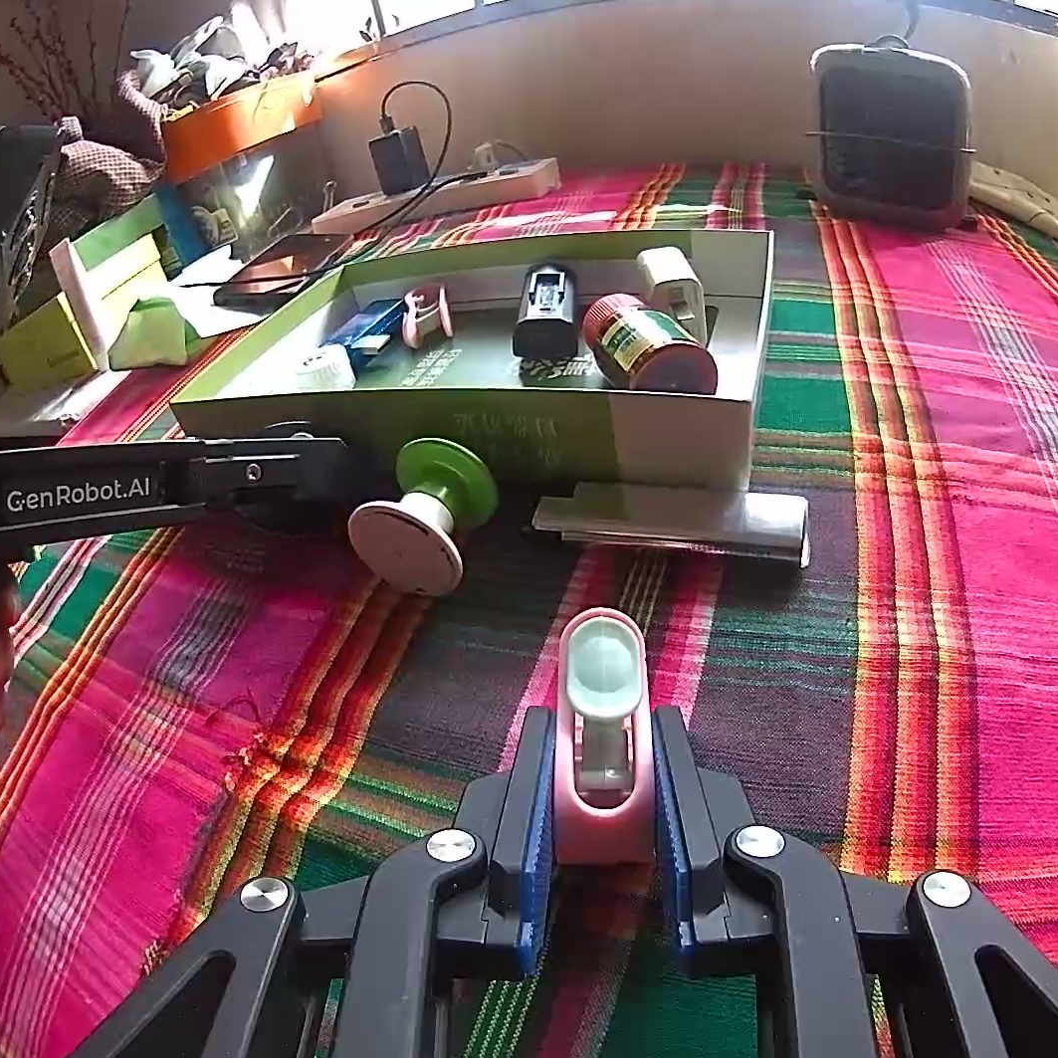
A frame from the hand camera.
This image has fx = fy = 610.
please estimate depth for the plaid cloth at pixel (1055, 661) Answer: approximately 12.2 centimetres
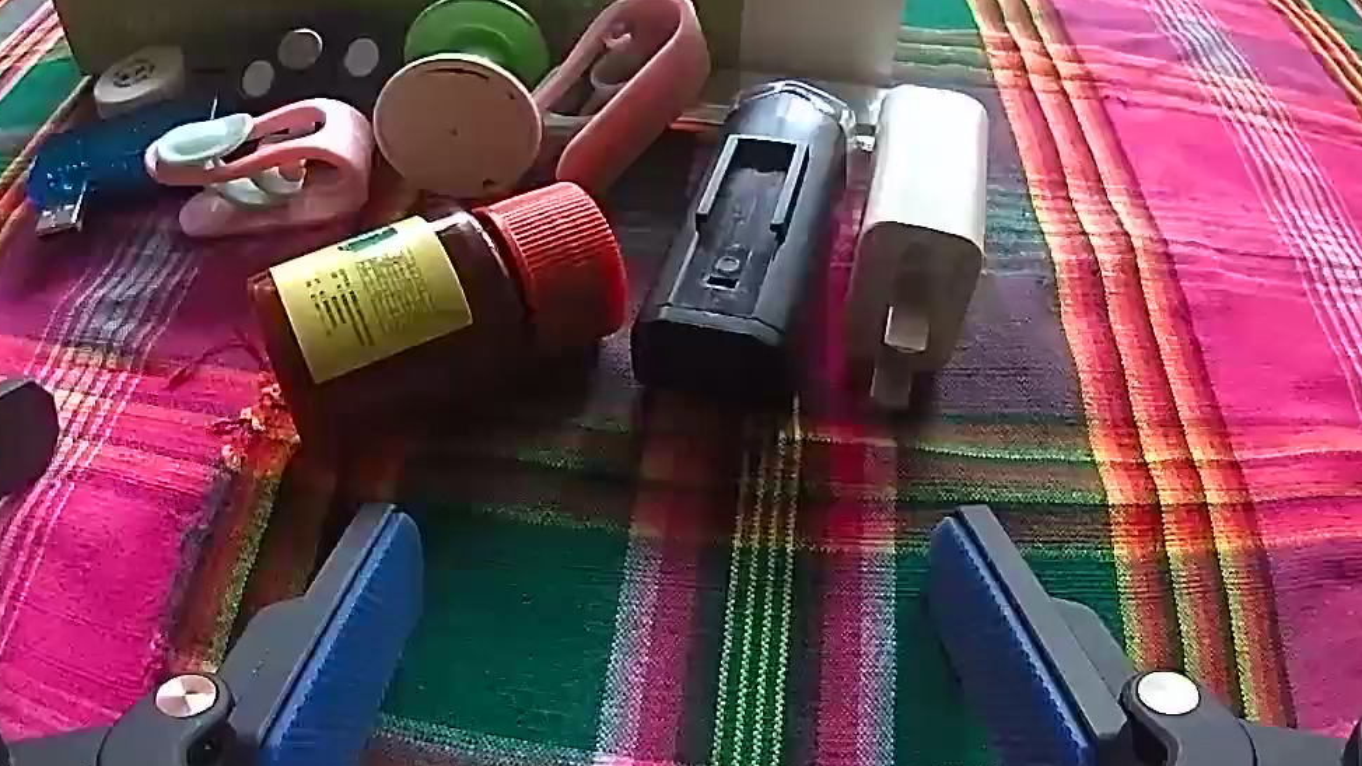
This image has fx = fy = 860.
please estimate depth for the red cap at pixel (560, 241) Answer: approximately 13.2 centimetres
